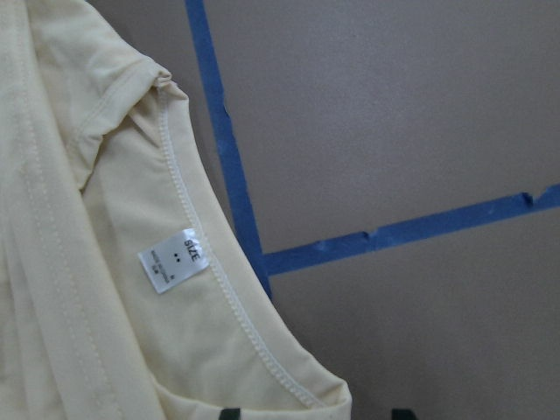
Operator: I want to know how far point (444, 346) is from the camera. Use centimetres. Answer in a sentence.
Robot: In camera coordinates, point (444, 346) has a depth of 16.5 cm.
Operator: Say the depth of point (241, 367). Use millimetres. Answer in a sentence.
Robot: Point (241, 367) lies at roughly 165 mm from the camera.
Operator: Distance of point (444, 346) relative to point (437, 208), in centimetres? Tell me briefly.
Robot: Straight-line distance, point (437, 208) to point (444, 346): 5.9 cm.
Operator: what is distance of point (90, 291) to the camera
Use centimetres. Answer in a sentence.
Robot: The distance between the lens and point (90, 291) is 17.5 cm.
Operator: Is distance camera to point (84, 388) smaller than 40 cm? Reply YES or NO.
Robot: YES
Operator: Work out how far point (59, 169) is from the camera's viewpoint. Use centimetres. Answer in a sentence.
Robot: Point (59, 169) has a depth from the camera of 19.1 cm.
